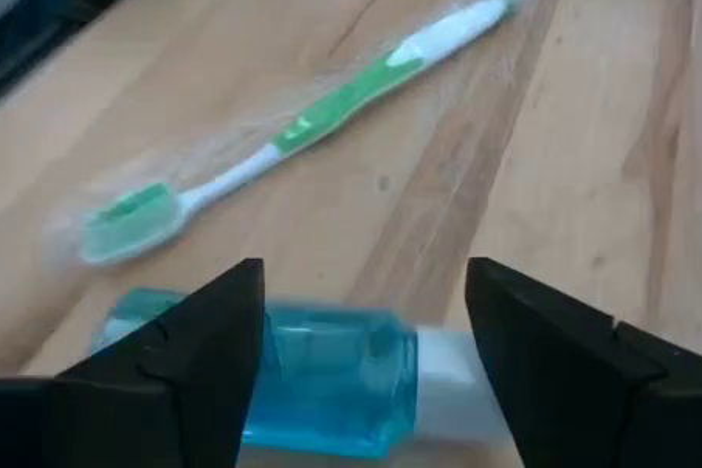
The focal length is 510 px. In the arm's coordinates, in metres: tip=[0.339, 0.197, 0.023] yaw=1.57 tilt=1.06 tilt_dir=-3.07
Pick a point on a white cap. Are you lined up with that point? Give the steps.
White cap: at (457, 416)
Going straight down, the gripper lands at: (368, 301)
Gap right in the picture: about 0.017 m
Gap up in the picture: about -0.024 m
Picture right, in the arm's axes = (cos(yaw), sin(yaw)) = (cos(1.57), sin(1.57)) = (0.001, 1.000)
Picture up, in the arm's axes = (-sin(yaw), cos(yaw)) = (-1.000, 0.001)
Move = gap right * picture right + gap up * picture up = 0.017 * (0.001, 1.000) + (-0.024) * (-1.000, 0.001) = (0.024, 0.017) m
Target = tip + move = (0.339, 0.197) + (0.024, 0.017) = (0.363, 0.214) m
Length of the move = sqrt(0.024^2 + 0.017^2) = 0.029 m
Lined up (within 0.02 m)? 0.029 >= 0.02, so no
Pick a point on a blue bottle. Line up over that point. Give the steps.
Blue bottle: at (368, 381)
Going straight down, the gripper lands at: (368, 301)
Gap right in the picture: about -0.001 m
Gap up in the picture: about -0.019 m
Picture right, in the arm's axes = (cos(yaw), sin(yaw)) = (cos(1.57), sin(1.57)) = (0.001, 1.000)
Picture up, in the arm's axes = (-sin(yaw), cos(yaw)) = (-1.000, 0.001)
Move = gap right * picture right + gap up * picture up = -0.001 * (0.001, 1.000) + (-0.019) * (-1.000, 0.001) = (0.019, -0.001) m
Target = tip + move = (0.339, 0.197) + (0.019, -0.001) = (0.358, 0.196) m
Length of the move = sqrt(0.019^2 + (-0.001)^2) = 0.019 m
Lined up already (within 0.02 m)? 0.019 < 0.02, so yes
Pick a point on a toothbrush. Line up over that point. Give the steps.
Toothbrush: at (126, 228)
Going straight down, the gripper lands at: (368, 301)
Gap right in the picture: about -0.067 m
Gap up in the picture: about 0.028 m
Picture right, in the arm's axes = (cos(yaw), sin(yaw)) = (cos(1.57), sin(1.57)) = (0.001, 1.000)
Picture up, in the arm's axes = (-sin(yaw), cos(yaw)) = (-1.000, 0.001)
Move = gap right * picture right + gap up * picture up = -0.067 * (0.001, 1.000) + 0.028 * (-1.000, 0.001) = (-0.028, -0.067) m
Target = tip + move = (0.339, 0.197) + (-0.028, -0.067) = (0.311, 0.130) m
Length of the move = sqrt((-0.028)^2 + (-0.067)^2) = 0.073 m
Lined up already (within 0.02 m)? 0.073 >= 0.02, so no
